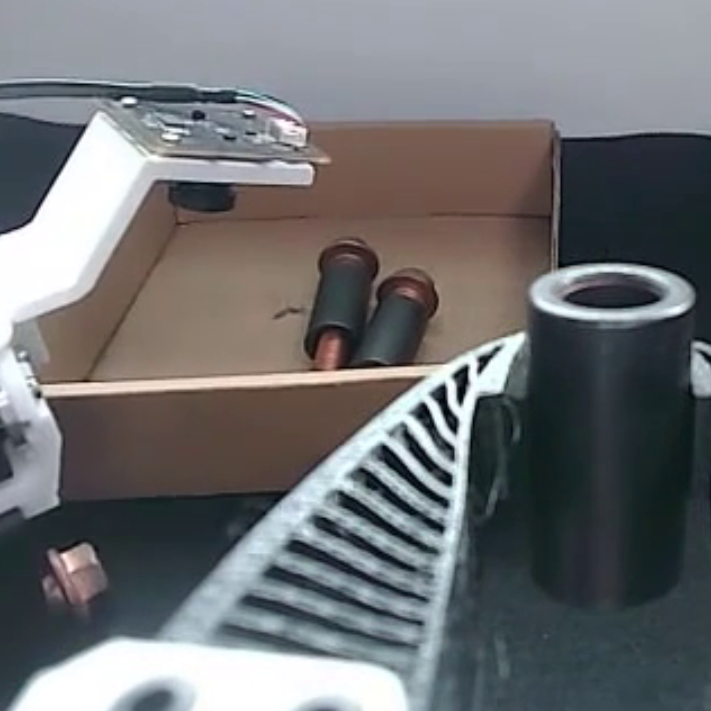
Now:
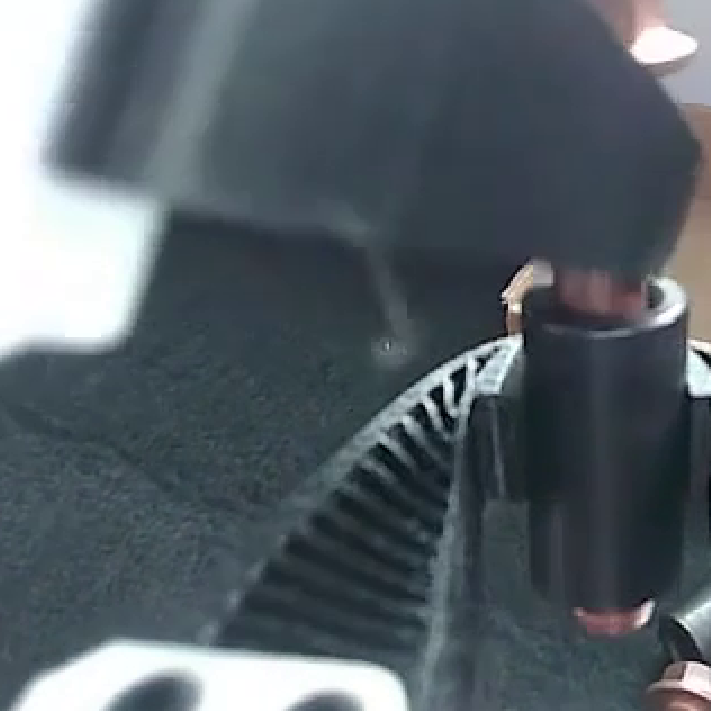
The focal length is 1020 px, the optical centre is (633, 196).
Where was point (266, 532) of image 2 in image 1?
on the gripper
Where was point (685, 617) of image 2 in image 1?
hidden
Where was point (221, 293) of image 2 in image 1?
out of view
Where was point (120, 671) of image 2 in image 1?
on the gripper
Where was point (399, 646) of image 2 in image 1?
on the gripper
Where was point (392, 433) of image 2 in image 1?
on the gripper
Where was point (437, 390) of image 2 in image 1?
on the gripper
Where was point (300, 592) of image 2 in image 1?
on the gripper
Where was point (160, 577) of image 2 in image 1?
out of view
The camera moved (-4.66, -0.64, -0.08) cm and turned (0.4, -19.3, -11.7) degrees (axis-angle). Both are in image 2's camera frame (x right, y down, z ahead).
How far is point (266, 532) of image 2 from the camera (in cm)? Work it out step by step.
Same point in image 1: it moves with the camera, so can't triangulate
Depth ≈ 9.2 cm
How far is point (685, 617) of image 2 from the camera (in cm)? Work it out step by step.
Same point in image 1: hidden, so can't triangulate
Depth ≈ 24.5 cm
